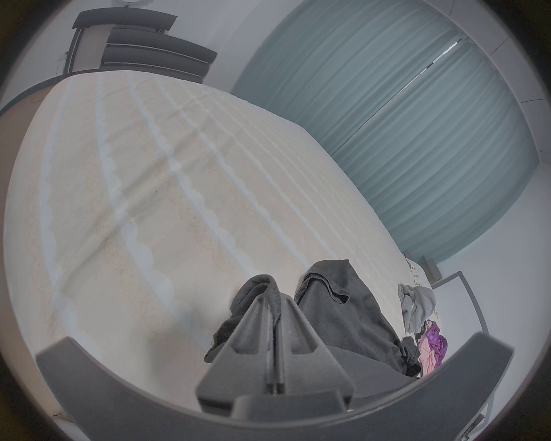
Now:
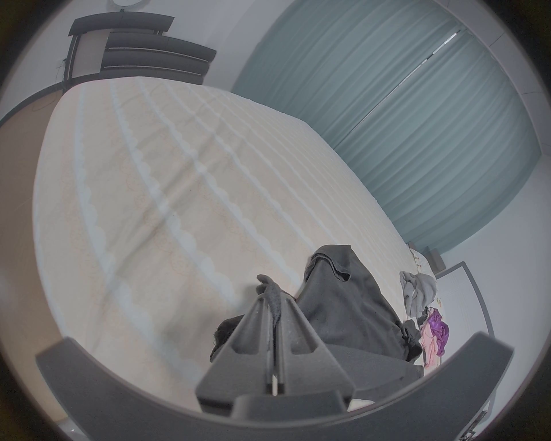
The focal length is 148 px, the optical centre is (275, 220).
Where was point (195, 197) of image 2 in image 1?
[161, 201]
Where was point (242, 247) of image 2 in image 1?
[214, 266]
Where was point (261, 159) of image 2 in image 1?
[250, 160]
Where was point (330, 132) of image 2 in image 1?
[328, 138]
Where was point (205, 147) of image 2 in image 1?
[184, 143]
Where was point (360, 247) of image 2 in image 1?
[358, 260]
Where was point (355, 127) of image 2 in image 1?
[353, 134]
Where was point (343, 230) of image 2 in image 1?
[341, 242]
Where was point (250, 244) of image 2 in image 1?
[225, 263]
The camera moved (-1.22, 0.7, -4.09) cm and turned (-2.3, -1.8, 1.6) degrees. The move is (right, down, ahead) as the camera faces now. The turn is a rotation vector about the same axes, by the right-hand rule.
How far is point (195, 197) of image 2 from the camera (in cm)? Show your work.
In image 1: (161, 201)
Lens distortion: too large to triangulate
Depth ~ 16.8 cm
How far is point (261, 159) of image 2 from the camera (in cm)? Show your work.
In image 1: (250, 160)
Lens distortion: small
With the camera's turn undone = (250, 160) rotated by (2.3, 1.8, -1.6) degrees = (253, 154)
Parallax in x = 253 - 261 = -8 px, too small to triangulate
Depth ~ 30.7 cm
